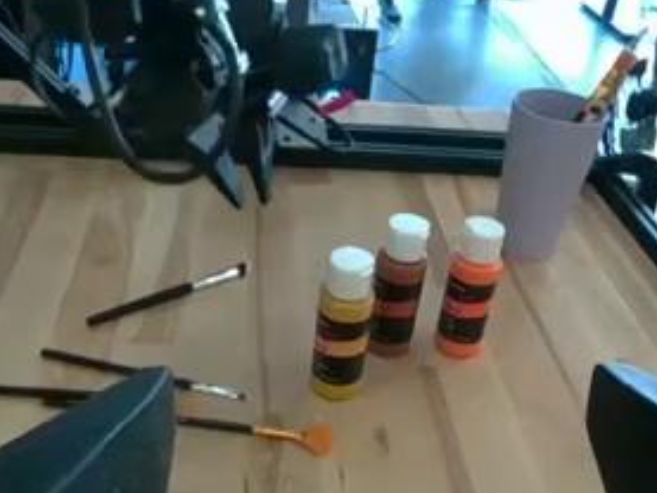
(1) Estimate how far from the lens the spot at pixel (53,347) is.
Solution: 510 millimetres
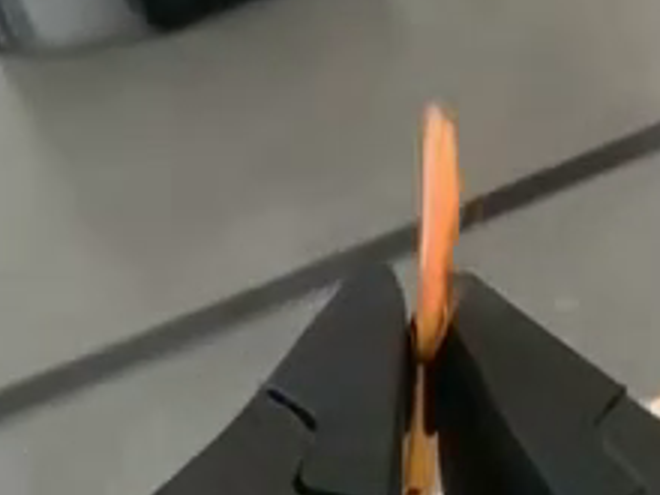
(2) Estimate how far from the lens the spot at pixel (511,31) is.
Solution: 2187 millimetres
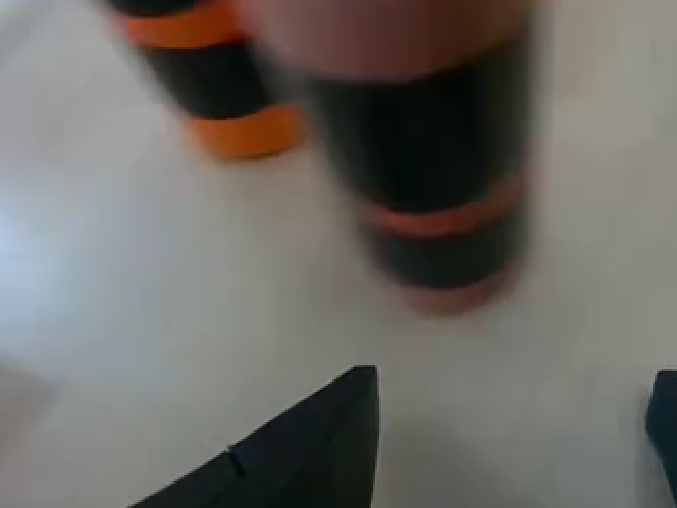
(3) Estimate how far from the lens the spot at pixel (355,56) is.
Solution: 67 millimetres
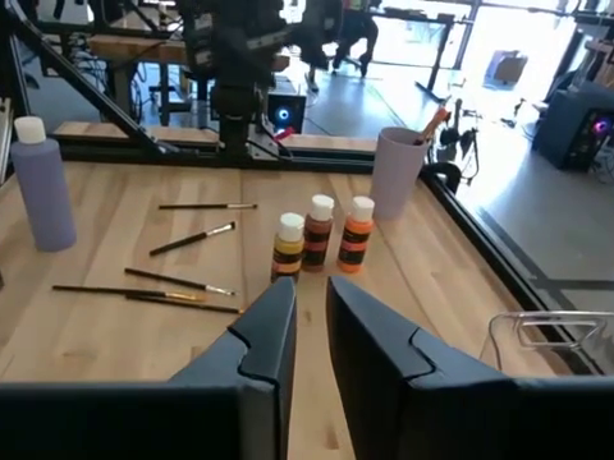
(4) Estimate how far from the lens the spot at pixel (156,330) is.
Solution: 424 millimetres
